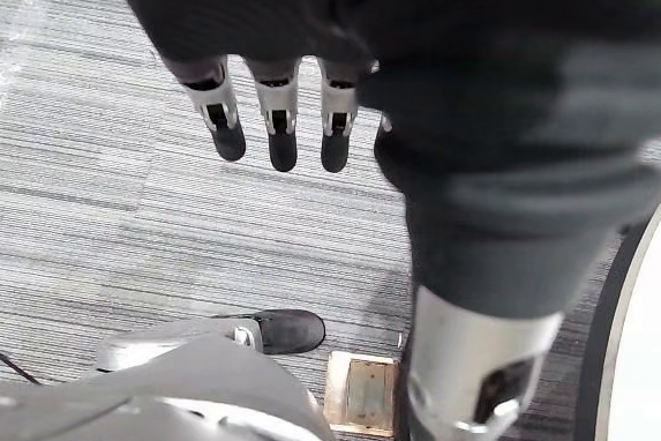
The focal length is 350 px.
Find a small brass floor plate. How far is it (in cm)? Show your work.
Position in the image: (360, 380)
Edges: (325, 390), (393, 396)
Size in the image = √((393 - 325)² + (396 - 390)²) = 68 px
Actual size ≈ 10.4 cm
Distance = focal length × actual size / size in the image = 350 × 10.4 / 68 = 53.5 cm
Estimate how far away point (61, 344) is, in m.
0.520
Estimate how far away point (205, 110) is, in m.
0.152
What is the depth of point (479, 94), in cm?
4.9
